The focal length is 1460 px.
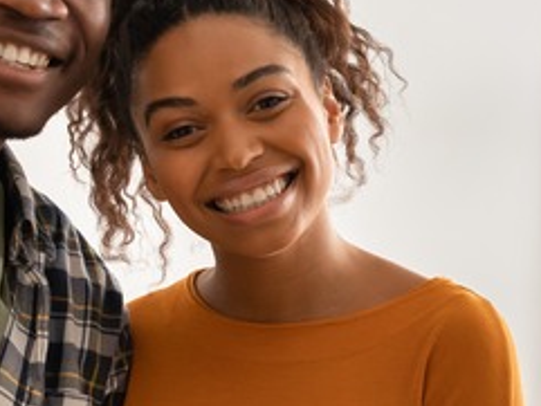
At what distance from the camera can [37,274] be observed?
126 cm

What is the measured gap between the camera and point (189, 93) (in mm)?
1294

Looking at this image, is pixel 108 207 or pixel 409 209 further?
pixel 409 209

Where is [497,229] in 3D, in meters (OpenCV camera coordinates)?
(0.99, 0.12, 6.29)

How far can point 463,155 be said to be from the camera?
6.22 meters

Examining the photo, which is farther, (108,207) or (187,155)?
(108,207)

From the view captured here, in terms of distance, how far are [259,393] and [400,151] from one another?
190 inches

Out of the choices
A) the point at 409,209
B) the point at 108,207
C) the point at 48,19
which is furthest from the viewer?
the point at 409,209

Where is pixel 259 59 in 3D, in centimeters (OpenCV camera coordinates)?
(-1, -13, 131)

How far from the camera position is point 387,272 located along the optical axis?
4.51 ft

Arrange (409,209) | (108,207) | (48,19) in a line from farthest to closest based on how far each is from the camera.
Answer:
1. (409,209)
2. (108,207)
3. (48,19)

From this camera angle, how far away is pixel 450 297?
131cm

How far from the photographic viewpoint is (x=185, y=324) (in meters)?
1.39

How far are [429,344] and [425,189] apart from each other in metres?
4.90

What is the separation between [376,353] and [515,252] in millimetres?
5131

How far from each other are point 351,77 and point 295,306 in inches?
10.3

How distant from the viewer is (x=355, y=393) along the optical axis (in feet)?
4.20

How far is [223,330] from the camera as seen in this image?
1.36 meters

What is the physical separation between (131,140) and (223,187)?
0.18 metres

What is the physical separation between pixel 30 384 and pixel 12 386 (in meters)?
0.02

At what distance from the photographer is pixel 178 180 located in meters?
1.29

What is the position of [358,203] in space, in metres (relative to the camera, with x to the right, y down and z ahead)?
(0.36, 0.00, 6.03)
